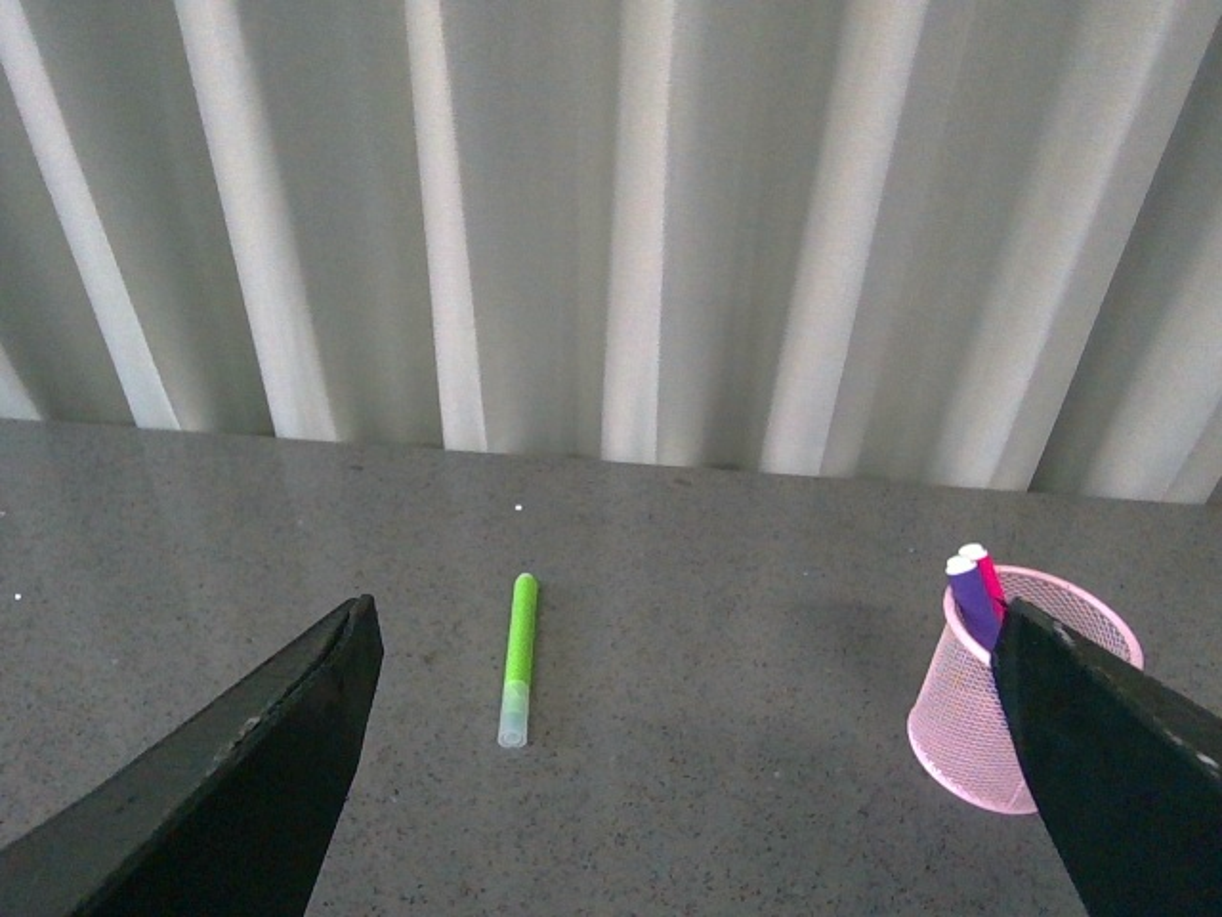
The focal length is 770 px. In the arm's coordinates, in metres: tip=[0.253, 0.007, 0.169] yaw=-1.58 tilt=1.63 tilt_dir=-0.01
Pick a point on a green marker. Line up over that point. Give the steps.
Green marker: pixel (520, 658)
Going straight down, the gripper lands: below the picture
Gap right in the picture ≈ -0.057 m
Gap up in the picture ≈ 0.280 m
Picture right, in the arm's axes = (cos(yaw), sin(yaw)) = (cos(-1.58), sin(-1.58)) = (-0.009, -1.000)
Picture up, in the arm's axes = (-sin(yaw), cos(yaw)) = (1.000, -0.009)
Move = gap right * picture right + gap up * picture up = -0.057 * (-0.009, -1.000) + 0.280 * (1.000, -0.009) = (0.281, 0.054) m
Goal = tip + move = (0.253, 0.007) + (0.281, 0.054) = (0.534, 0.061) m
Length of the move = sqrt(0.281^2 + 0.054^2) = 0.286 m
Already lined up (within 0.02 m)? 0.286 >= 0.02, so no
